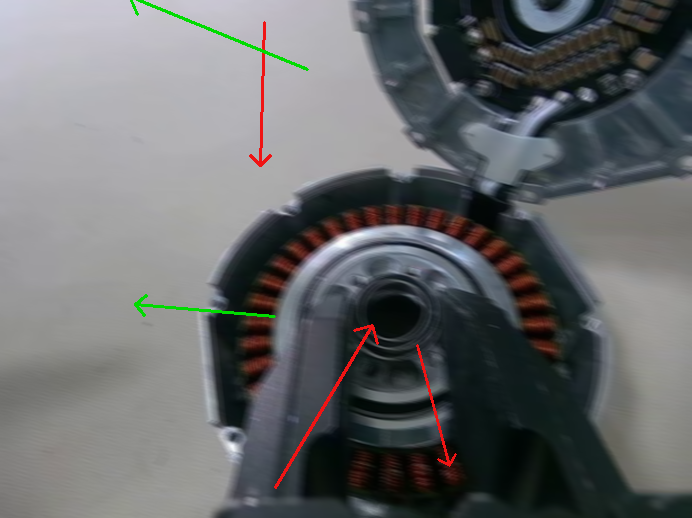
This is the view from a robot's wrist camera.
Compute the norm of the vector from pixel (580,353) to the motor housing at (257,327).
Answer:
Approximately 2.9 inches
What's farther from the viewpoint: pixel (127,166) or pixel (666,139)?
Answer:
Pixel (127,166)
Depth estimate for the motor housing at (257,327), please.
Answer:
Approximately 4.1 inches
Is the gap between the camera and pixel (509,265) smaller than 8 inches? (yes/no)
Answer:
Yes
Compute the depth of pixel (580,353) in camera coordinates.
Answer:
Approximately 3.8 inches
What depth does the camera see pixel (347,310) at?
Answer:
Approximately 3.6 inches
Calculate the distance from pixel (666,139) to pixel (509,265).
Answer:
Approximately 1.6 inches
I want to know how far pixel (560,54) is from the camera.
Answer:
Approximately 3.7 inches
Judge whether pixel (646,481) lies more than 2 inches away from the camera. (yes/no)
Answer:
Yes
